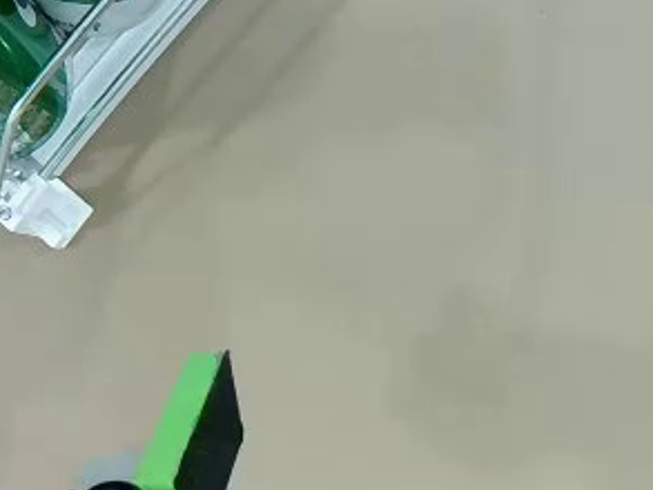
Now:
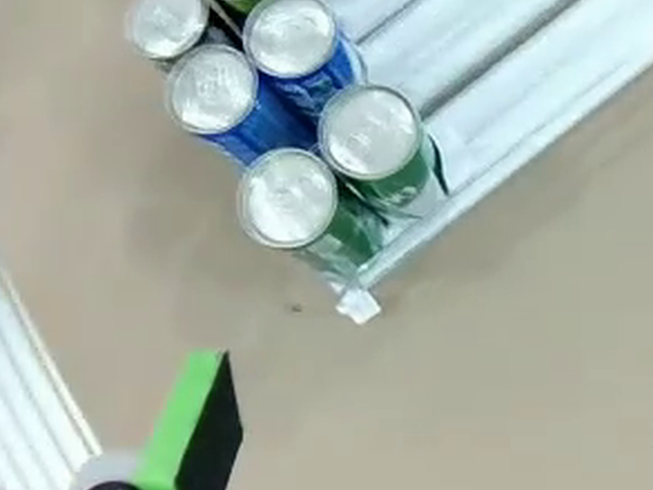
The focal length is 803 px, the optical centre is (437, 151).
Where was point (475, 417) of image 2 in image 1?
[320, 374]
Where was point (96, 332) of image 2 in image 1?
out of view
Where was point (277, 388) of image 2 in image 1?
out of view
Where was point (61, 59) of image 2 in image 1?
out of view
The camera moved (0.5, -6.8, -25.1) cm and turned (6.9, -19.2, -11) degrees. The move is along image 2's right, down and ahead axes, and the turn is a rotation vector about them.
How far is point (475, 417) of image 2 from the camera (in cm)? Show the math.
In image 1: (320, 374)
Lens distortion: too large to triangulate
Estimated depth ~ 50.0 cm
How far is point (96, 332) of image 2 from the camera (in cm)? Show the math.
In image 1: out of view, so can't triangulate
Estimated depth ~ 55.2 cm
